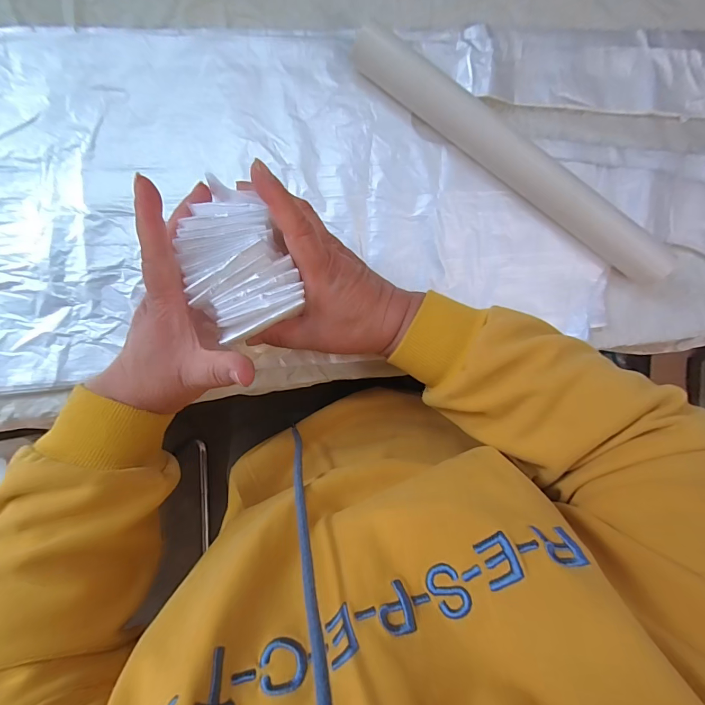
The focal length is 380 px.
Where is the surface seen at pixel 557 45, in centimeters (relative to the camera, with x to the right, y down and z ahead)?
(20.5, -30.8, 38.1)

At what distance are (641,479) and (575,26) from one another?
0.438 meters

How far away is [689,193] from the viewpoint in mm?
387

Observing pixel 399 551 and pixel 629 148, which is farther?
pixel 629 148

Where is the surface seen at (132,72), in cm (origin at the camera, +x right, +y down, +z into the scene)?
(-19.3, -24.4, 33.2)

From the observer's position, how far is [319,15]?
1.182 feet

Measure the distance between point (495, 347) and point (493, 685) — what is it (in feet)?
0.619

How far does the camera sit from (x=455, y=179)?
1.195ft

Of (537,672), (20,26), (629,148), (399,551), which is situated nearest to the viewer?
(537,672)

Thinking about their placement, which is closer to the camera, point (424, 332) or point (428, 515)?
point (428, 515)

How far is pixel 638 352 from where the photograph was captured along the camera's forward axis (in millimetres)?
434

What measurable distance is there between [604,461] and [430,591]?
152mm

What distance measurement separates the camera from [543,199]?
365mm

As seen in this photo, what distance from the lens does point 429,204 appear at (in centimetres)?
36.3

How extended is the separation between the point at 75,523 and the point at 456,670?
0.239 m

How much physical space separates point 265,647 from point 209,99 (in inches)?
16.13

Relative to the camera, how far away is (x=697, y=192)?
0.390m

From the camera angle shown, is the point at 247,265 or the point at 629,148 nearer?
the point at 247,265

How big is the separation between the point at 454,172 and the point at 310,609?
14.46 inches

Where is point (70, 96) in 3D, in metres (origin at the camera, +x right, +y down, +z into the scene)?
(-0.242, -0.221, 0.326)

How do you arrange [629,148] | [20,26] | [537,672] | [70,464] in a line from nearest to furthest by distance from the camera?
[537,672]
[70,464]
[20,26]
[629,148]

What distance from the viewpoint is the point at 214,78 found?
34.0 centimetres

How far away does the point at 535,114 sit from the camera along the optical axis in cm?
38.6
